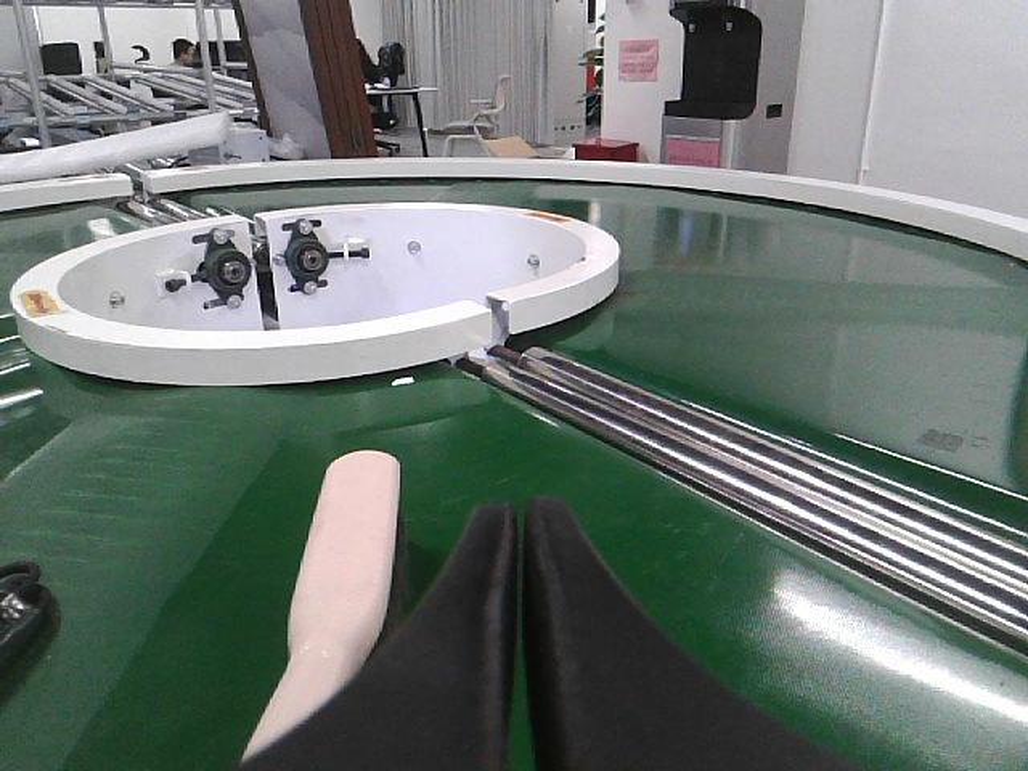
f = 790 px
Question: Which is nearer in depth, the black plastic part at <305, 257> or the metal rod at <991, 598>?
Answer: The closer one is the metal rod.

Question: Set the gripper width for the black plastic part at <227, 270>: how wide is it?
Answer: Looks like 0.056 metres.

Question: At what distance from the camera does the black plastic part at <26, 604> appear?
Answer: The black plastic part at <26, 604> sits about 0.364 metres away.

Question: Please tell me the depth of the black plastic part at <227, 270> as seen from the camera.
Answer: Estimated at 1.038 metres.

